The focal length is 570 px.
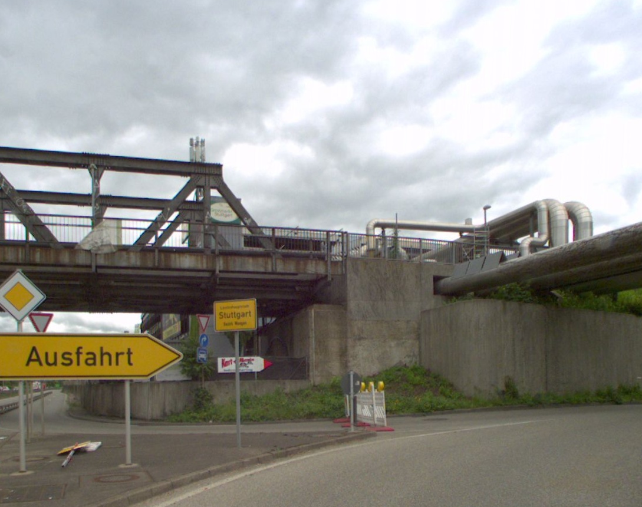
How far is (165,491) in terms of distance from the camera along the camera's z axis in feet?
23.7

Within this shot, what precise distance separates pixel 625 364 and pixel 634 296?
10.1 ft

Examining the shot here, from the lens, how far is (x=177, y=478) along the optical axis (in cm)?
767

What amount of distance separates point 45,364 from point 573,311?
22.6 metres

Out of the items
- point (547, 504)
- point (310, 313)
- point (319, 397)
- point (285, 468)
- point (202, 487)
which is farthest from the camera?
point (310, 313)

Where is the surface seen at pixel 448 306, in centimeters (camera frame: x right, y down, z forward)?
(530, 232, 2507)

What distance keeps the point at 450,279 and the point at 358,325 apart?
474 cm

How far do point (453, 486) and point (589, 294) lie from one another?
2281 cm

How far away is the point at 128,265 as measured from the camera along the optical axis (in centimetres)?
2311

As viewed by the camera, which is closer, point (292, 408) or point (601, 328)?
point (292, 408)

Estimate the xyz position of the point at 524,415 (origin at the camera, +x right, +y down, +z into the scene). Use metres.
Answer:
(6.24, 4.96, 17.68)

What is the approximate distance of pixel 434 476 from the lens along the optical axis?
858cm

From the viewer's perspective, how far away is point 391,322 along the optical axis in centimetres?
2651

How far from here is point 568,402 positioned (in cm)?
2259

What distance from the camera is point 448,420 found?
690 inches

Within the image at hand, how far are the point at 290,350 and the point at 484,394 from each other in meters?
9.44

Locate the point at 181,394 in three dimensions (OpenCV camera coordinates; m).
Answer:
(-5.90, 5.79, 23.05)

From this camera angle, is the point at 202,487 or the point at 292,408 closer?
the point at 202,487

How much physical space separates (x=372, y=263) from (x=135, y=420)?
1261 centimetres

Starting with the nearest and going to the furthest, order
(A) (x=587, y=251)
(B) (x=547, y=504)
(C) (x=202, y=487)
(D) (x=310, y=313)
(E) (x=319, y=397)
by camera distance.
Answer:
(B) (x=547, y=504)
(C) (x=202, y=487)
(A) (x=587, y=251)
(E) (x=319, y=397)
(D) (x=310, y=313)

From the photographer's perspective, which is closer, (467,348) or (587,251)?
(587,251)

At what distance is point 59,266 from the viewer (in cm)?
2331

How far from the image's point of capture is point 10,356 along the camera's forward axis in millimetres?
8549
